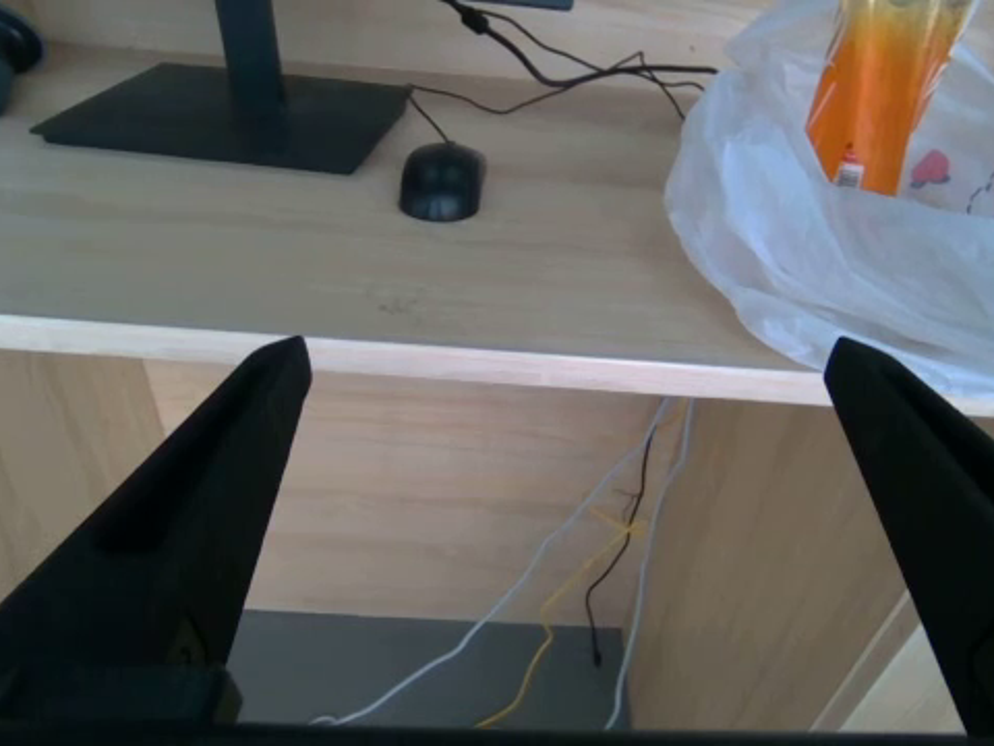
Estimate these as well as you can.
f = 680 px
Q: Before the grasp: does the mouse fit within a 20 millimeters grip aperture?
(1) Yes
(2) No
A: (2) No
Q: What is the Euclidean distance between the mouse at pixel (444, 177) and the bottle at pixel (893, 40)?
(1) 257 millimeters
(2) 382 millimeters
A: (1) 257 millimeters
